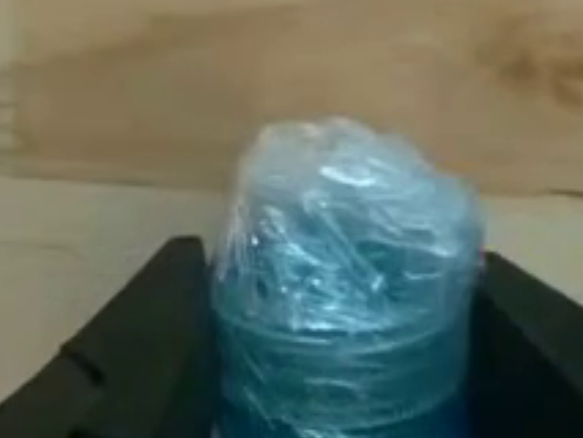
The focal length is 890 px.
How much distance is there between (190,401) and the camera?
0.264ft

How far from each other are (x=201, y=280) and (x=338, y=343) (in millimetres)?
16

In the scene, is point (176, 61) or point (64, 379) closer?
point (64, 379)

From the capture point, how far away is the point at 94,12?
0.373ft

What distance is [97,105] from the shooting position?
0.392 ft

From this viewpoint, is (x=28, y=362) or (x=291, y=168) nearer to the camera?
(x=291, y=168)

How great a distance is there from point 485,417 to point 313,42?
5.2 cm

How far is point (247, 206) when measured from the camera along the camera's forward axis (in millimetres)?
100

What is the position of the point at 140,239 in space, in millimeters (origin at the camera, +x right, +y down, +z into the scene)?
(-22, 3, 128)

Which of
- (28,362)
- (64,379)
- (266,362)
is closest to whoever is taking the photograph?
(64,379)

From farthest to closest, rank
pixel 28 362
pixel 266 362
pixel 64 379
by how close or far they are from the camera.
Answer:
1. pixel 28 362
2. pixel 266 362
3. pixel 64 379

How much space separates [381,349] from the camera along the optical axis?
0.318 ft

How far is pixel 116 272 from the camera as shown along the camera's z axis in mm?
130

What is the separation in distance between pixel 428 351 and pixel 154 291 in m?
0.030

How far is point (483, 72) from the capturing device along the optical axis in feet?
0.393

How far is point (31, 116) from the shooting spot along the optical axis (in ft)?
0.392

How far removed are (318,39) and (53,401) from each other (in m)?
0.065

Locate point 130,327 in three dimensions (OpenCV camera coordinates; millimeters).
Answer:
(-15, 10, 81)

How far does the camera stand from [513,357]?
0.281 feet

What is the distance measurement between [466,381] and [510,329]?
0.016 m

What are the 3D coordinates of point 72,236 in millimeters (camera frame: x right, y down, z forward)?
(-32, 2, 128)

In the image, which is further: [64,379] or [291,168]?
[291,168]
